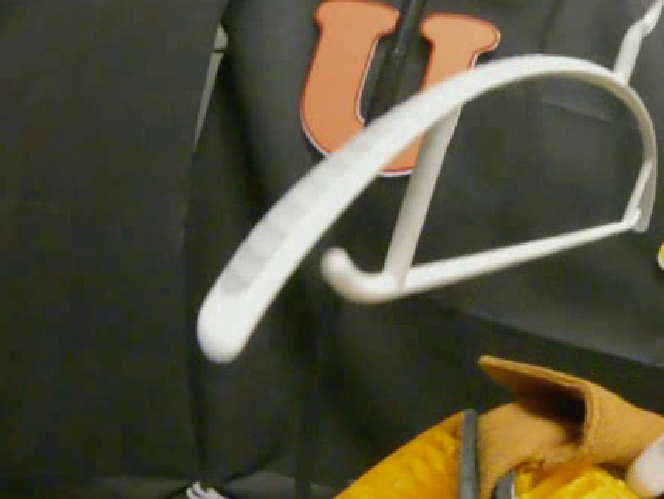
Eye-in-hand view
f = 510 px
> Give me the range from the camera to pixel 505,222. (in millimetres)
~660 mm.
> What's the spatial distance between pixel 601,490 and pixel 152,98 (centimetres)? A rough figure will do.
~80 cm.
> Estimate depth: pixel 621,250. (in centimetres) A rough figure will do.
~58 cm.
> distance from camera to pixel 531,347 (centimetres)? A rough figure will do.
~68 cm.
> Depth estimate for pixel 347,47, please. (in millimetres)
~716 mm.
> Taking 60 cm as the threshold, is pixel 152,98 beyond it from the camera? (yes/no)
Yes.
